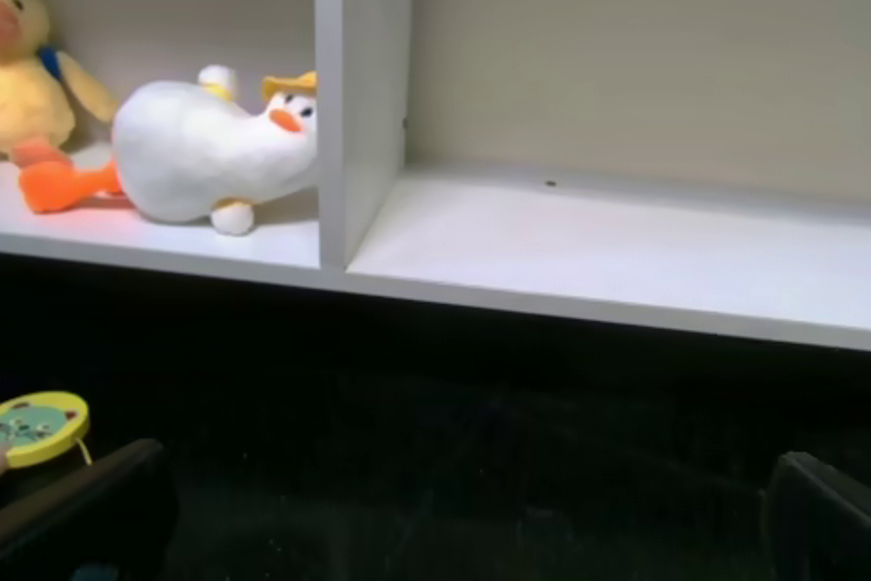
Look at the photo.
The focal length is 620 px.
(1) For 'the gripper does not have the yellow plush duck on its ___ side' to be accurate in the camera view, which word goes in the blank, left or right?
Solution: right
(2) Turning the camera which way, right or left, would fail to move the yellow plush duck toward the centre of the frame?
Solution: right
